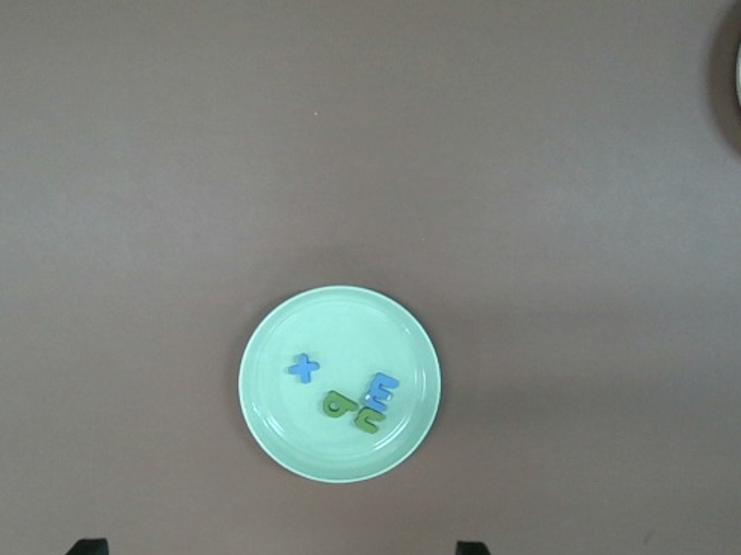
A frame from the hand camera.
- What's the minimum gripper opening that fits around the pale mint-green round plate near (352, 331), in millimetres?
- About 200 millimetres.
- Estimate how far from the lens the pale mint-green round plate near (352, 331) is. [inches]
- About 23.3 inches.
